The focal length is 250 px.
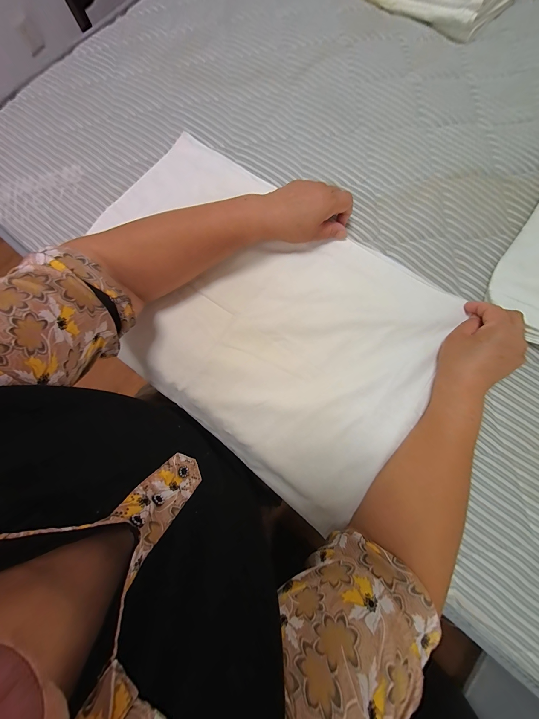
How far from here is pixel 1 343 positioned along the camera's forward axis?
0.18m

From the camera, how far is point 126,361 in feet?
1.33

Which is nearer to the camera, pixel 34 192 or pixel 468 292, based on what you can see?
pixel 468 292

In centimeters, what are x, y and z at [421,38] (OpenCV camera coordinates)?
(29.2, -61.6, 48.0)

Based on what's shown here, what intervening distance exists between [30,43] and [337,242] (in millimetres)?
2026

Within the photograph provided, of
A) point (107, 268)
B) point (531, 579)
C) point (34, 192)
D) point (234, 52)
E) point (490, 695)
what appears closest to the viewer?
point (107, 268)

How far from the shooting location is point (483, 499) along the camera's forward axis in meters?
0.31

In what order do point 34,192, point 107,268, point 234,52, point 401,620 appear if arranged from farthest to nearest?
point 234,52
point 34,192
point 107,268
point 401,620

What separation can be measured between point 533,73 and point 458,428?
68.1 cm

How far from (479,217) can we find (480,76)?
0.984 ft

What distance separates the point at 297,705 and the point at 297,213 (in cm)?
42.9

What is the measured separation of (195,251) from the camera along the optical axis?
300 mm

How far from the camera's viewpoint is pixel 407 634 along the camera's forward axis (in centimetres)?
20.3

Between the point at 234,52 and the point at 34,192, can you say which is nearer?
the point at 34,192

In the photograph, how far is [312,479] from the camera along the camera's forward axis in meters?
0.32

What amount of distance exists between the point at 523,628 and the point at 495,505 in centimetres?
12.7

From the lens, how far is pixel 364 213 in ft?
1.27

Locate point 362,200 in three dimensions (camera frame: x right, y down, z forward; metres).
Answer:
(0.146, -0.251, 0.394)

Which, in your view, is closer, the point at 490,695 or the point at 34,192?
the point at 34,192

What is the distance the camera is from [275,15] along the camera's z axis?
1.626ft

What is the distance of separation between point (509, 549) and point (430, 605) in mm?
168

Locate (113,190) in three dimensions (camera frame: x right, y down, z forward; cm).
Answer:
(-25.5, -27.6, 41.0)

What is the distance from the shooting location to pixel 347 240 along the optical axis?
14.83 inches
